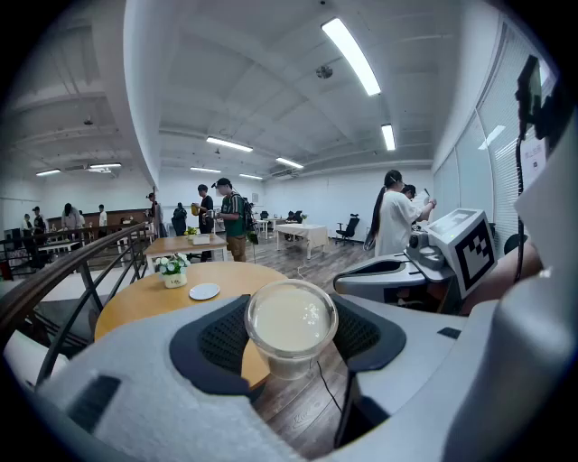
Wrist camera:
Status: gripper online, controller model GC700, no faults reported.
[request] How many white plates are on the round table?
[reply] There is one white plate on the round table.
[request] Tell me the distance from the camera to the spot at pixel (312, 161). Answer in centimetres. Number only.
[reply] 506
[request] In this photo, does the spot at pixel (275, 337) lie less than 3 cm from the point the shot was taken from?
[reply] No
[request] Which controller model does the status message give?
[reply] GC700
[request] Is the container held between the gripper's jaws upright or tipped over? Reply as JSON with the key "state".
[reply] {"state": "upright"}
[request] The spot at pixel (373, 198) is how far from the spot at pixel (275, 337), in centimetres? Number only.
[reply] 523
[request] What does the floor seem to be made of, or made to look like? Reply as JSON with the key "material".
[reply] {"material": "wood"}
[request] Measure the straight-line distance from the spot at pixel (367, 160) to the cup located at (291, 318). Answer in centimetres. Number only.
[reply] 524
